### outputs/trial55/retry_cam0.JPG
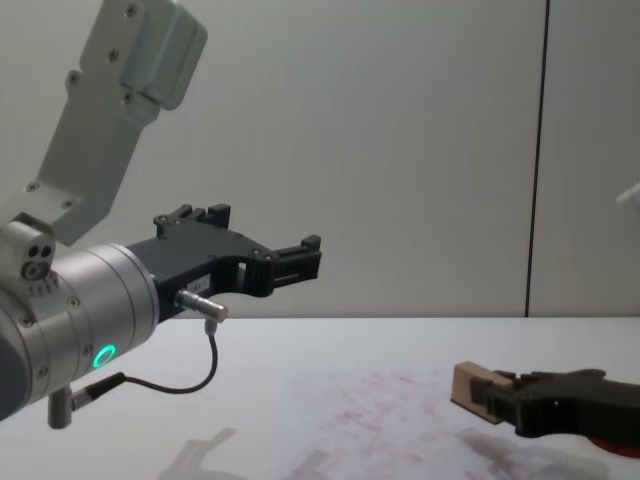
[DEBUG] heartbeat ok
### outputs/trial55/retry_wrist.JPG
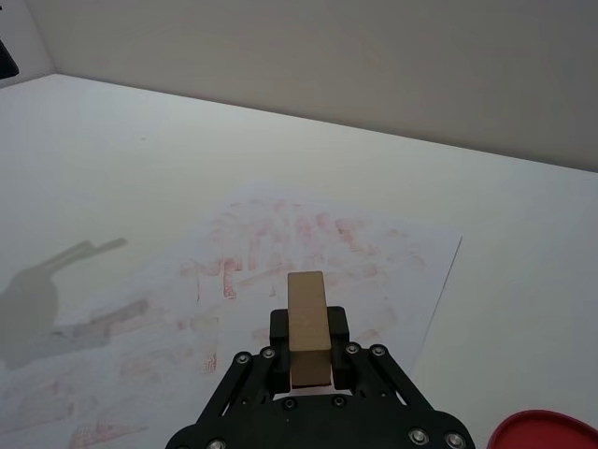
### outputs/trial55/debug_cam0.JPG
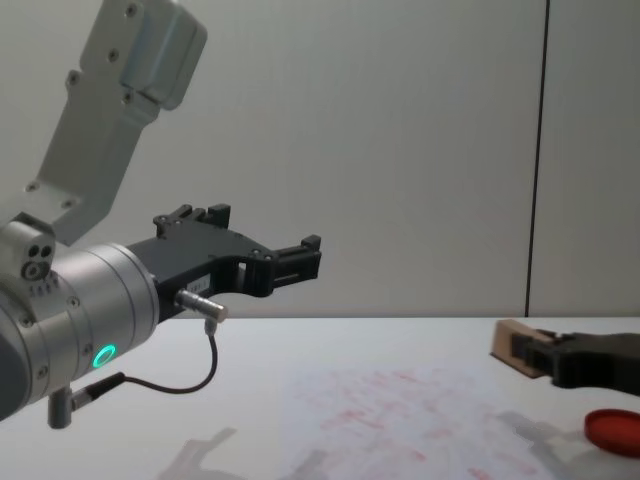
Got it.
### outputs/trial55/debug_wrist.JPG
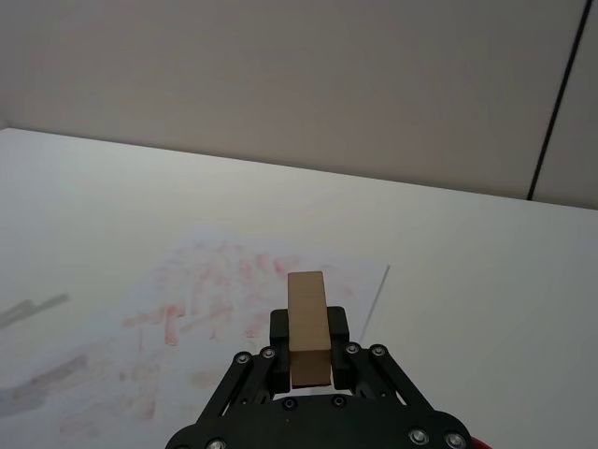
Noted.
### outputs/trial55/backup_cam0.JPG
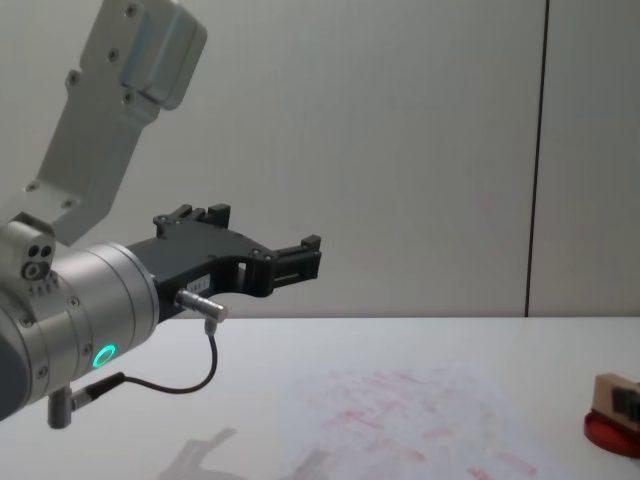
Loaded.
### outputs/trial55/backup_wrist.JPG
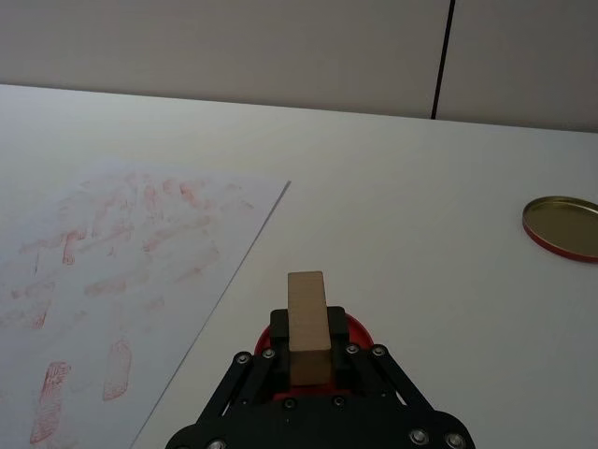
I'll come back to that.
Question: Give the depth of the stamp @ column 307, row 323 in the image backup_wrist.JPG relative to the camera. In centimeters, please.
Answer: 16.6

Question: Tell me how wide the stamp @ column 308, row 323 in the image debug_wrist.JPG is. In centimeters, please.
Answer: 1.8

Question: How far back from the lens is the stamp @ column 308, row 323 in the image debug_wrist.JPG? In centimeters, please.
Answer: 16.6

